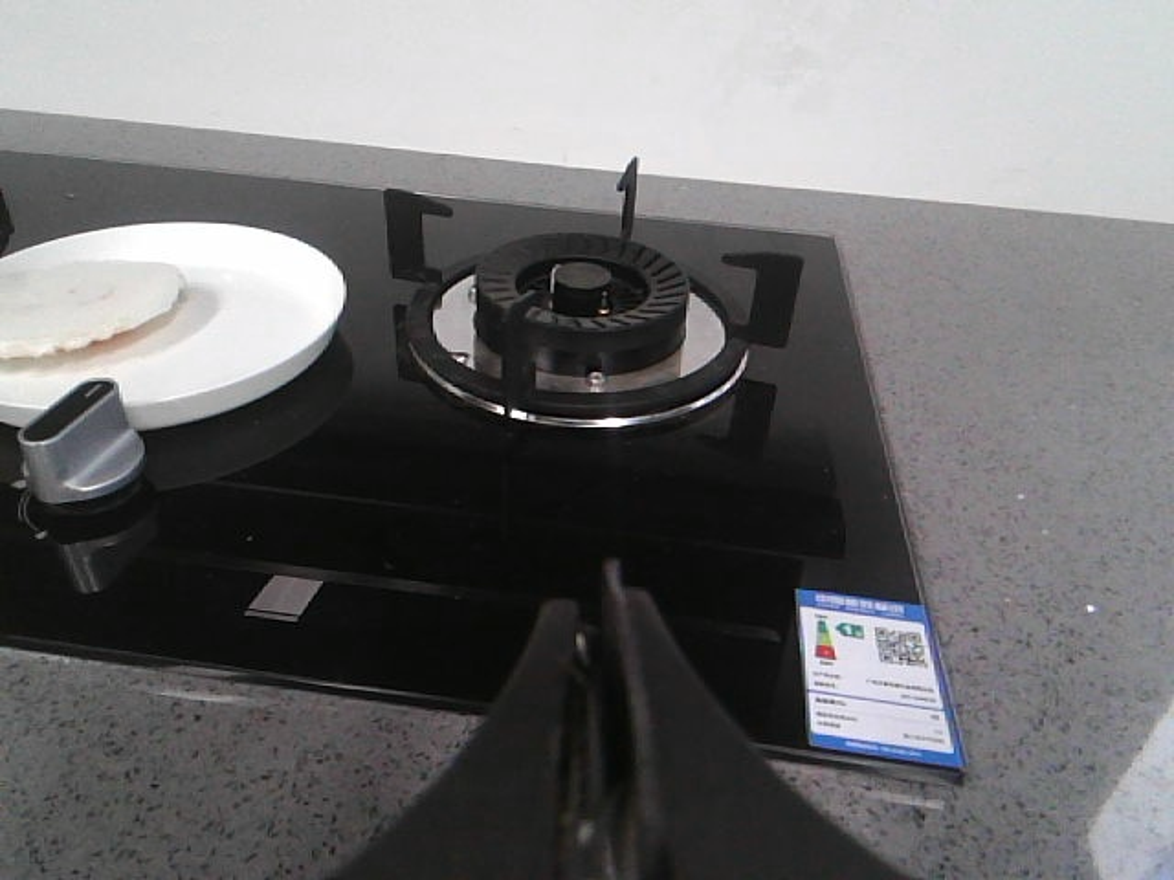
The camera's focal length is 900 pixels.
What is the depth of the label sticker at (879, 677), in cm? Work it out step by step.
True size ≈ 4.6 cm
Opposite edges: (806, 685), (939, 672)
Size in pixels = √((939 - 806)² + (685 - 672)²) = 134 px
Depth = focal length · true size / size in pixels = 900 · 4.6 / 134 = 30.9 cm
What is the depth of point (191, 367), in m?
0.426
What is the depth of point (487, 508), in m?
0.361
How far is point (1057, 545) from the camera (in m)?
0.373
